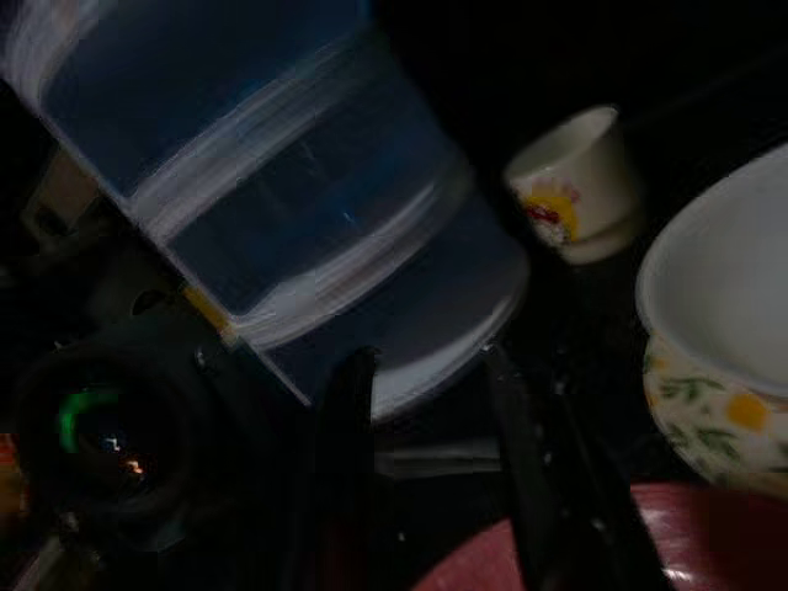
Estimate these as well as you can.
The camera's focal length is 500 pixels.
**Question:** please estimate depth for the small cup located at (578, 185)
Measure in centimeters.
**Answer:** About 33.5 cm.

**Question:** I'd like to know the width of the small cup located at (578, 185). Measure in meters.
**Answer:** About 0.077 m.

